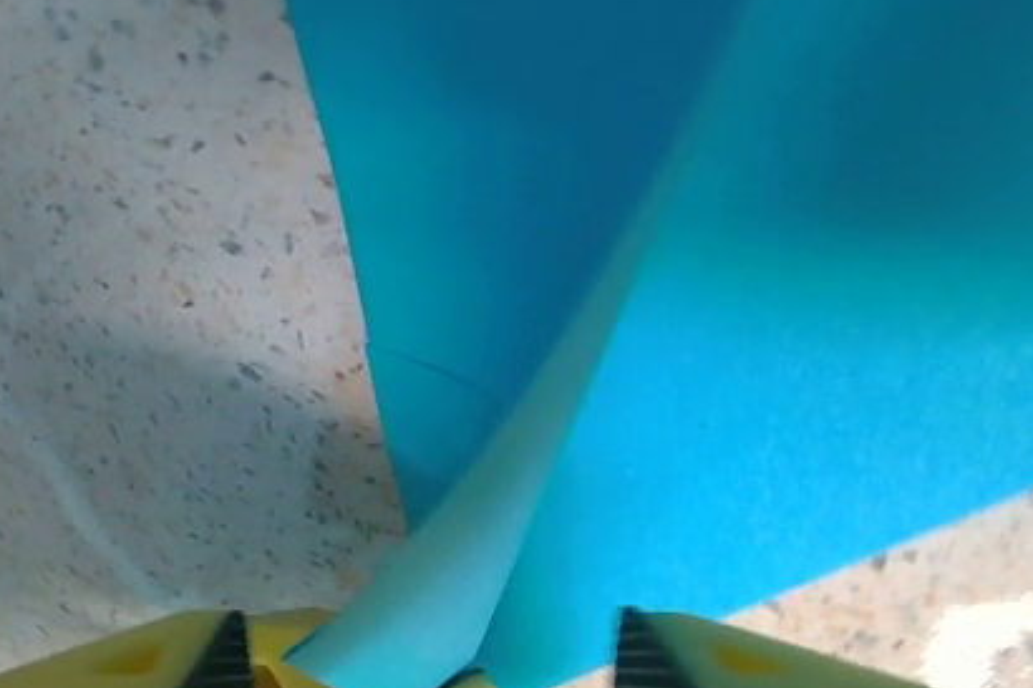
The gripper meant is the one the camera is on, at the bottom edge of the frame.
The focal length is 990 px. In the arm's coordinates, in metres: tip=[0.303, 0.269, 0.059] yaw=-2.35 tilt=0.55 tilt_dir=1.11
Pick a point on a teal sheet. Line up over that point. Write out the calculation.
Teal sheet: at (744, 16)
Where the gripper would land: (627, 359)
Error right in the picture ≈ 0.007 m
Error up in the picture ≈ 0.047 m
Picture right, in the arm's axes = (cos(yaw), sin(yaw)) = (cos(-2.35), sin(-2.35)) = (-0.703, -0.711)
Picture up, in the arm's axes = (-sin(yaw), cos(yaw)) = (0.711, -0.703)
Move = error right × picture right + error up × picture up = 0.007 × (-0.703, -0.711) + 0.047 × (0.711, -0.703) = (0.028, -0.038) m
Goal = tip + move = (0.303, 0.269) + (0.028, -0.038) = (0.331, 0.231) m
Distance to move = √(0.028² + (-0.038)²) = 0.047 m
Already lined up (within 0.02 m)? 0.047 ≥ 0.02, so no
